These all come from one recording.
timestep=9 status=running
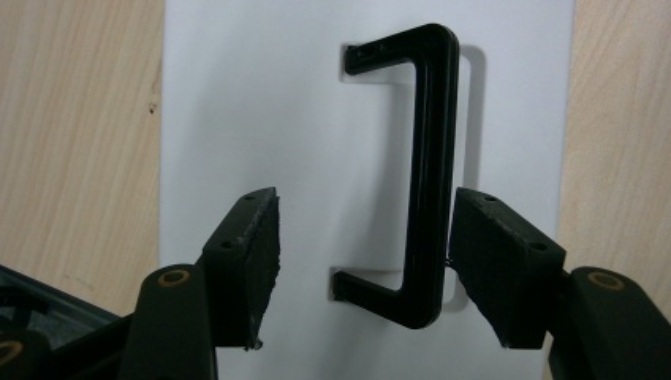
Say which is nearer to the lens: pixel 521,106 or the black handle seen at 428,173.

the black handle seen at 428,173

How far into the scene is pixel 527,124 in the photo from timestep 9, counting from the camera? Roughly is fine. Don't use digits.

fourteen centimetres

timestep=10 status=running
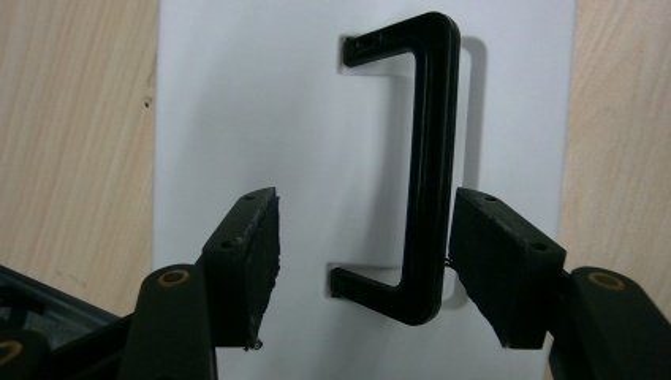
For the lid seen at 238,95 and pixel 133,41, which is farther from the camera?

pixel 133,41

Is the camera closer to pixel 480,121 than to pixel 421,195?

no

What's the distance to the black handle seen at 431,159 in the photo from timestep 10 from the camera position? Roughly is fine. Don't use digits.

eleven centimetres

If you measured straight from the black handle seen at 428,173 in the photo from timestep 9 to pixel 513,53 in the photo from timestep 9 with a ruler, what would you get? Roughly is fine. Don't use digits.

seven centimetres

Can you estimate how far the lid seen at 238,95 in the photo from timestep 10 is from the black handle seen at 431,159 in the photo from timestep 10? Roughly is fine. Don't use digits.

nine centimetres

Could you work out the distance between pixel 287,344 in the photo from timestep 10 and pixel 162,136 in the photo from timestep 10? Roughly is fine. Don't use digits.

eleven centimetres

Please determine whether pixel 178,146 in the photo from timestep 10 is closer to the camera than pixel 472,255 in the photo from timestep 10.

no

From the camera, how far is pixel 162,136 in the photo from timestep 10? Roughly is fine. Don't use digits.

fifteen centimetres

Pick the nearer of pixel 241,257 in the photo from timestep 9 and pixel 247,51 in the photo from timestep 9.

pixel 241,257 in the photo from timestep 9

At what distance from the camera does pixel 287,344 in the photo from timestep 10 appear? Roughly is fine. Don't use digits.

fifteen centimetres

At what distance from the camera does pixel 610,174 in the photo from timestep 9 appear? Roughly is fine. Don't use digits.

sixteen centimetres

